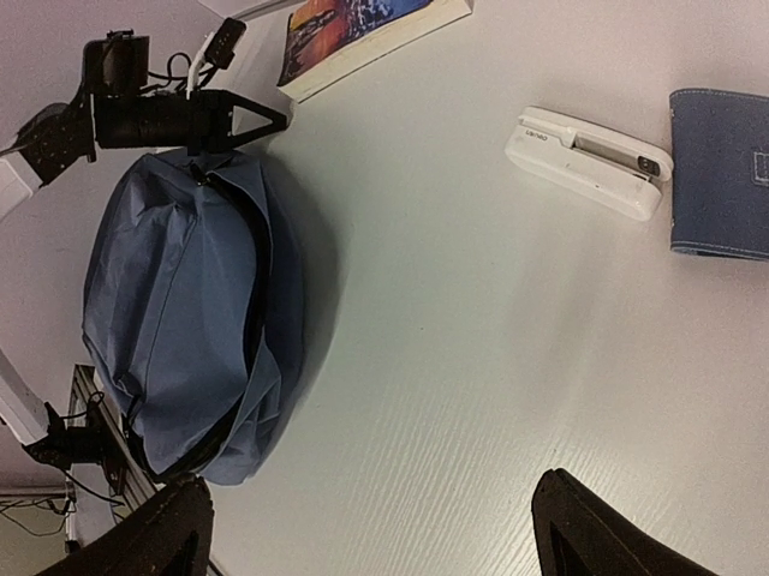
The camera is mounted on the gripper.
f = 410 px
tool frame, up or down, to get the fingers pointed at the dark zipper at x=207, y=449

down

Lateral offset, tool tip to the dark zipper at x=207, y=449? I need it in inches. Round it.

5 inches left

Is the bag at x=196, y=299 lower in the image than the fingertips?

no

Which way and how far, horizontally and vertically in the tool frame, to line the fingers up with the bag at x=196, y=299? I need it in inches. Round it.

7 inches left, then 3 inches down

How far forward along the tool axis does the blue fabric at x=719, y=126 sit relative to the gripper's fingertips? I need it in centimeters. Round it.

13 centimeters

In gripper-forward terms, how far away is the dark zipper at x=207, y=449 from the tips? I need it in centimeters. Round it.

14 centimeters

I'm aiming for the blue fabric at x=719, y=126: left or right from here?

right

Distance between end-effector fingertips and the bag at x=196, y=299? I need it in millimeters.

331 millimeters

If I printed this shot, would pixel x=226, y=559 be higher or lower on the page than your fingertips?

lower

